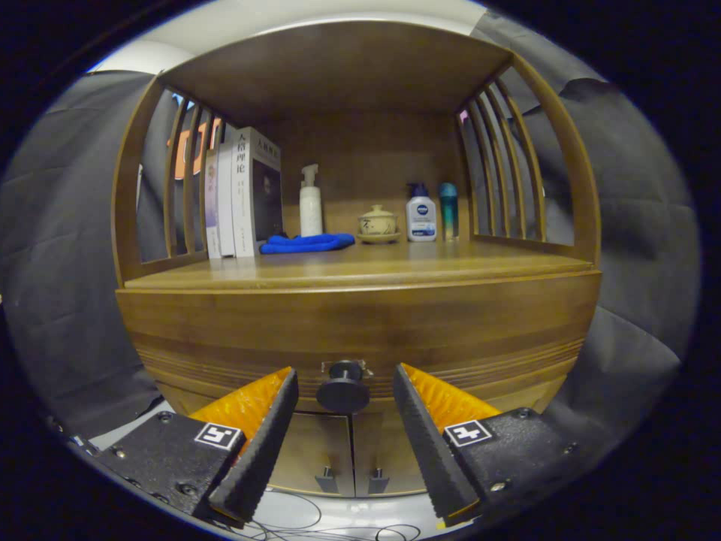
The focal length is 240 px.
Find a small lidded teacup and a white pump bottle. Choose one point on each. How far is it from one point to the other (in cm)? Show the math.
Small lidded teacup: at (377, 224), depth ≈ 44.8 cm
White pump bottle: at (310, 204), depth ≈ 47.4 cm
Offset in the image plane ≈ 14.3 cm
Depth offset = 47.4 − 44.8 = 2.6 cm
Total distance = √(offset in the image plane² + depth offset²) = √(14.3² + 2.6²) = 14.5 cm
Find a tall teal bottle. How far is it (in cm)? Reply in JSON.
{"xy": [449, 210], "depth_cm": 46.6}
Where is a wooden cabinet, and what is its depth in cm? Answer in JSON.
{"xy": [354, 330], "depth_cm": 18.0}
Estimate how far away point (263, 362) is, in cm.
19.3
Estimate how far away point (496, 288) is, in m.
0.164
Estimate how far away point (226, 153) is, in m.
0.351
